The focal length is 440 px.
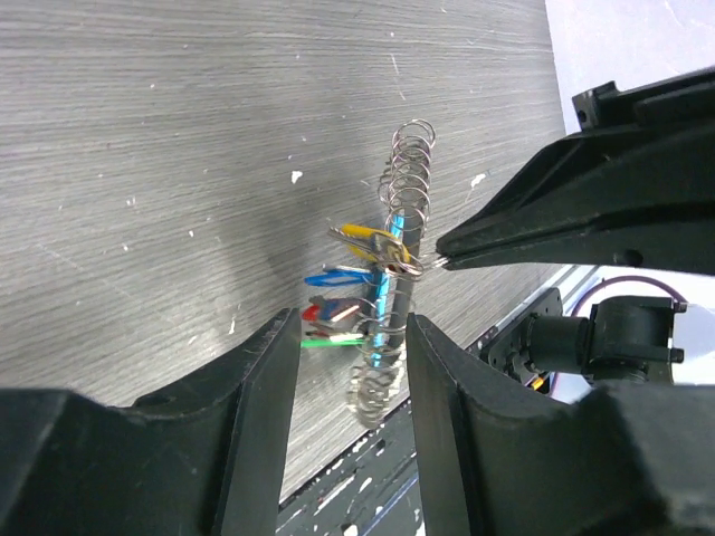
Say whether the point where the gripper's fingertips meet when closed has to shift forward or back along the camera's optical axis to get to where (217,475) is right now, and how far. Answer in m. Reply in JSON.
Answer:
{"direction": "back", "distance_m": 0.086}

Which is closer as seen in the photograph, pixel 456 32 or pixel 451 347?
pixel 451 347

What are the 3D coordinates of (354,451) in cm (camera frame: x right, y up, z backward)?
(-0.2, -13.1, -31.5)

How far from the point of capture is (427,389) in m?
0.102

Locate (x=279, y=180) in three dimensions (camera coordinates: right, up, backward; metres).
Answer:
(-0.050, 0.057, -0.280)

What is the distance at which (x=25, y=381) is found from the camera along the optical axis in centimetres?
18.4

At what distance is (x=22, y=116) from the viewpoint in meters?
0.187

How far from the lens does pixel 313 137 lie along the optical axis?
0.989ft

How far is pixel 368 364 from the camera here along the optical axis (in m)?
0.218

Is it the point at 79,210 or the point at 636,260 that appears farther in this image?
the point at 79,210

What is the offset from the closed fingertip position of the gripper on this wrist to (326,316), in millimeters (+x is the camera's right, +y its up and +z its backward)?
(-14, -7, -77)

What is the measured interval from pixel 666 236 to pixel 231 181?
0.213m

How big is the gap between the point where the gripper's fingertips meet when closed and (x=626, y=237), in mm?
105

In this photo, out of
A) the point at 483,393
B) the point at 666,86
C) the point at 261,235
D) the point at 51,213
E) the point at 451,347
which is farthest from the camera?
the point at 261,235

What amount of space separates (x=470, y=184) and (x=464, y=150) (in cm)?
3.5

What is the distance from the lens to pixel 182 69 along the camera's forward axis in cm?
23.8

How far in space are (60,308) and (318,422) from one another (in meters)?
0.169

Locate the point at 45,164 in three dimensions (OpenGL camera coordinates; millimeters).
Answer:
(-138, 47, -192)

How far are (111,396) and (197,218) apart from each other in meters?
0.099

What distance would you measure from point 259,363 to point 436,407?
39 mm

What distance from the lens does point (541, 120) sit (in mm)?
580

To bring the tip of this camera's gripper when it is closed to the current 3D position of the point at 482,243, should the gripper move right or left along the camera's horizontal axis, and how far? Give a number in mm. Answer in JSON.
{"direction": "right", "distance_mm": 57}

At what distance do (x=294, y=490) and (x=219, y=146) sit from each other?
21.7 centimetres

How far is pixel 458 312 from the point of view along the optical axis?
41.8 centimetres

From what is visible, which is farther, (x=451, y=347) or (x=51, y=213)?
(x=51, y=213)

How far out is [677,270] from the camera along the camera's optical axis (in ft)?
0.499

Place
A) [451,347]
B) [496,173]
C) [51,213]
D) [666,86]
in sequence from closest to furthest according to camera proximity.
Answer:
1. [451,347]
2. [666,86]
3. [51,213]
4. [496,173]
